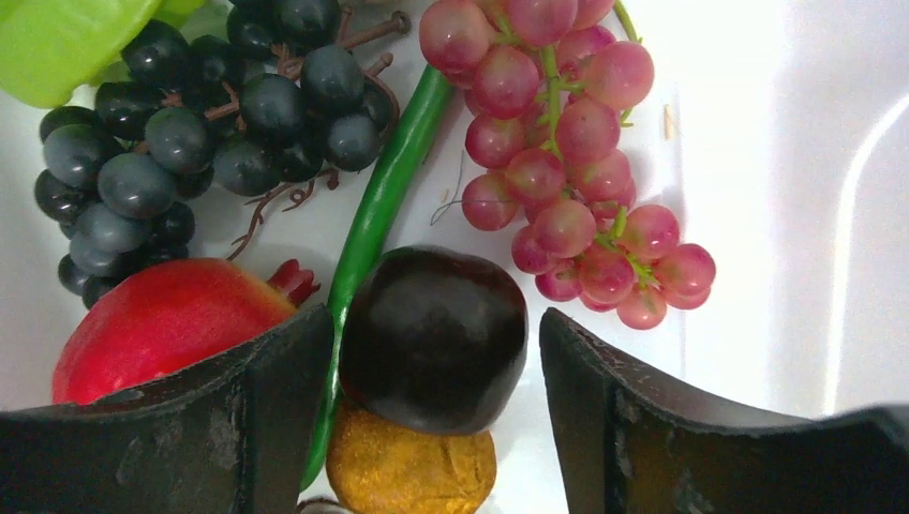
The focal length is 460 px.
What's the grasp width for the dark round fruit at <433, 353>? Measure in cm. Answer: Around 5.6 cm across.
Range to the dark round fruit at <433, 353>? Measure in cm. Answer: About 13.3 cm.
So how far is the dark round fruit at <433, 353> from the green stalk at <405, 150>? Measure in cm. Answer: 6.8 cm
